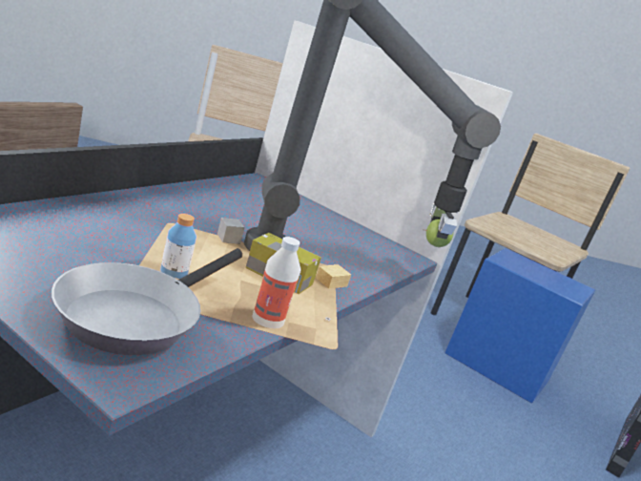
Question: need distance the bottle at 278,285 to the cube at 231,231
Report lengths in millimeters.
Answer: 351 mm

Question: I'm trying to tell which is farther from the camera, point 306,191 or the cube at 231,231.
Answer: Point 306,191

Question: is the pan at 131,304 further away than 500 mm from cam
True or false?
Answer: True

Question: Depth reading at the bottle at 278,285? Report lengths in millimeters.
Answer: 1112 mm

